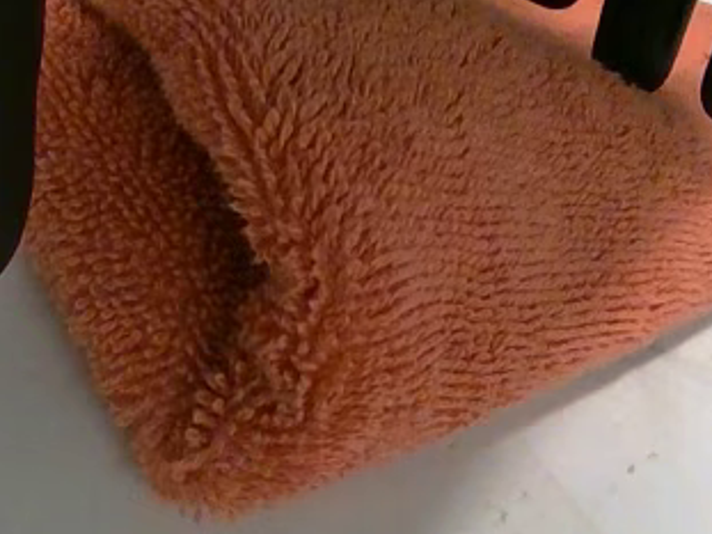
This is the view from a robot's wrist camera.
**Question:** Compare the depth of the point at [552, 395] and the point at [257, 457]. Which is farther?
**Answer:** point at [552, 395]

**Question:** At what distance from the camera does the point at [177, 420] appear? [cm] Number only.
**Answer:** 10.7

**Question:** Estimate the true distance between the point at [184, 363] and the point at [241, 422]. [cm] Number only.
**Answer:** 1.1

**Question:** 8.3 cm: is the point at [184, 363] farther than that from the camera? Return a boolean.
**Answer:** true

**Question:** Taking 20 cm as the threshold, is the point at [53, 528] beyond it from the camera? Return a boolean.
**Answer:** false

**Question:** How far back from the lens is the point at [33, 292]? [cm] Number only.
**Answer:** 12.0

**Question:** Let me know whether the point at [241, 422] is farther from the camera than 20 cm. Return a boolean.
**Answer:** false

